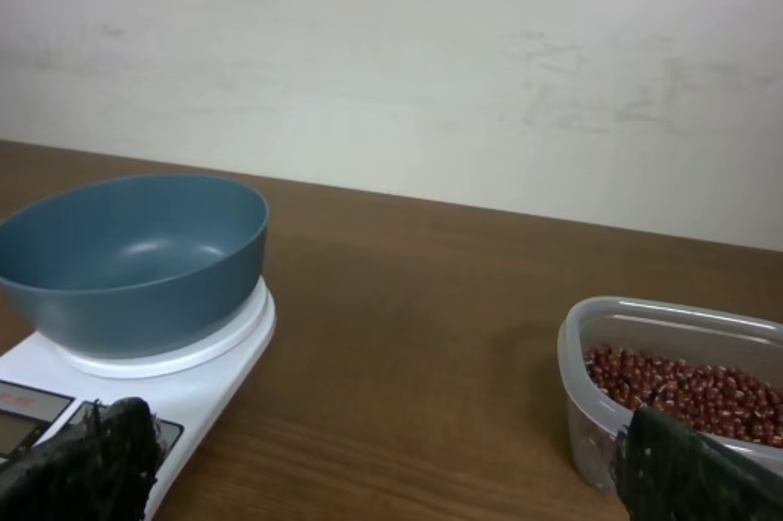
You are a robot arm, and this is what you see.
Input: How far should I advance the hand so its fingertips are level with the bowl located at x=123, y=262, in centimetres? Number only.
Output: 27.1
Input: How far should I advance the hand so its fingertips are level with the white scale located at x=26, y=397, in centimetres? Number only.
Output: 15.4
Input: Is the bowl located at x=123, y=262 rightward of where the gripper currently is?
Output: No
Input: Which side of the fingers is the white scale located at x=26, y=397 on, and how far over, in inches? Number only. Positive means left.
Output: +8.7
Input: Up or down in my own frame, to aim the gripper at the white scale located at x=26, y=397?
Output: down
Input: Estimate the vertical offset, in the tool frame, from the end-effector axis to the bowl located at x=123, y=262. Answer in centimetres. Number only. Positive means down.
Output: +9.9
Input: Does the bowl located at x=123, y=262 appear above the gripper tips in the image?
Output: Yes
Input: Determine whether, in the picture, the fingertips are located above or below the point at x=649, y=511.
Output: Above
